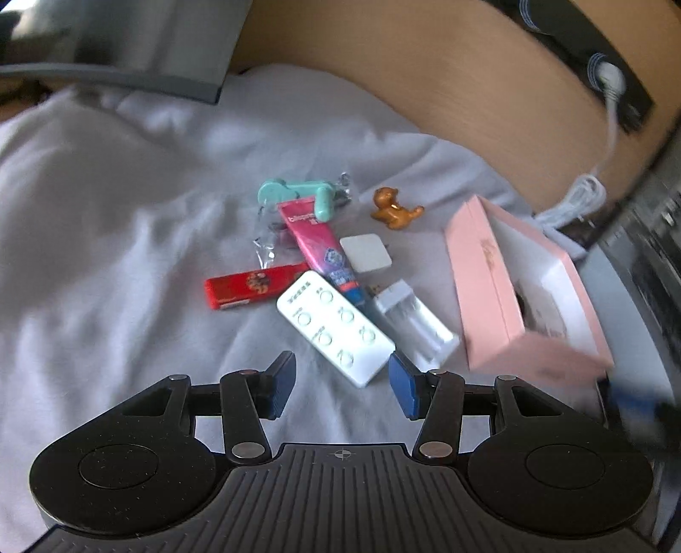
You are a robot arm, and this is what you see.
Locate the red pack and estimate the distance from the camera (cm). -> (251, 285), 21.4 cm
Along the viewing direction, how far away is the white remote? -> Approx. 21.5 cm
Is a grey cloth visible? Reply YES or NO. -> YES
